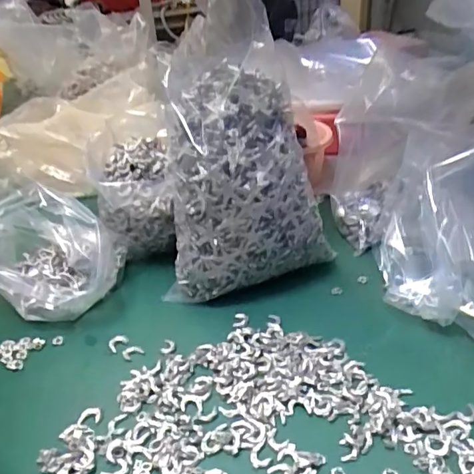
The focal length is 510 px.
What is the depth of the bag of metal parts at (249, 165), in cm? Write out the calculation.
Edge pixels: (212, 57), (212, 300)
Real size ≈ 24.5 cm
Size in the image = 300 - 57 = 243 px
Distance = focal length * real size / size in the image = 510 * 24.5 / 243 = 51.4 cm
